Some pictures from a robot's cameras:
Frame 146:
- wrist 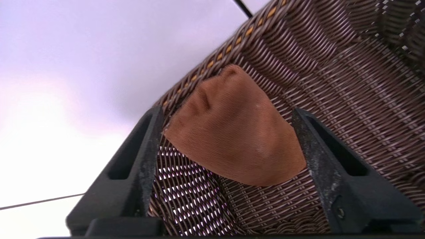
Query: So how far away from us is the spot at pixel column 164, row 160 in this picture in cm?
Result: Estimated at 24.9 cm.
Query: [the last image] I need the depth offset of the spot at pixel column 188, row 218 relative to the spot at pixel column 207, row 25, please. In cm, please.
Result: Around 3.8 cm deeper.
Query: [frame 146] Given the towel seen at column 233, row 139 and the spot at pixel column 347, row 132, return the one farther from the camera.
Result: The spot at pixel column 347, row 132 is more distant.
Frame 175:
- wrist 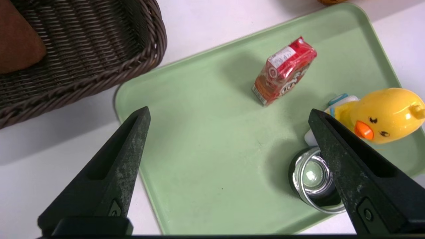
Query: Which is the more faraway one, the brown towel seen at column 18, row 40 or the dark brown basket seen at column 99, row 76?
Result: The farther one is the brown towel.
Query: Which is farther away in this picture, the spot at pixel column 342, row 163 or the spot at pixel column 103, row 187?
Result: It's the spot at pixel column 342, row 163.
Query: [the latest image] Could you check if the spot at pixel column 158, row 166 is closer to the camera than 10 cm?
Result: nope
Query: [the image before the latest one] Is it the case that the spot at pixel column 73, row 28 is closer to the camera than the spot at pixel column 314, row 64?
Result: yep
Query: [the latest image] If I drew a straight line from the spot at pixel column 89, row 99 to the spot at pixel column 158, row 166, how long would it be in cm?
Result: Looks like 13.1 cm.
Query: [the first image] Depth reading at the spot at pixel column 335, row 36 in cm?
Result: The spot at pixel column 335, row 36 sits about 19.7 cm away.
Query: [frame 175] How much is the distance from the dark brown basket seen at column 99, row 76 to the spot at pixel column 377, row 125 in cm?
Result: approx 26.4 cm
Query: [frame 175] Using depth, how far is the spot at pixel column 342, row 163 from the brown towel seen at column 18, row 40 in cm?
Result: My estimate is 32.2 cm.
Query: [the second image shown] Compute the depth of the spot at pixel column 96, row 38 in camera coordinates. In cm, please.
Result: Estimated at 29.1 cm.
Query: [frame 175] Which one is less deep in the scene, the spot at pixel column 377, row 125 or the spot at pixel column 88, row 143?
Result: The spot at pixel column 377, row 125, I think.
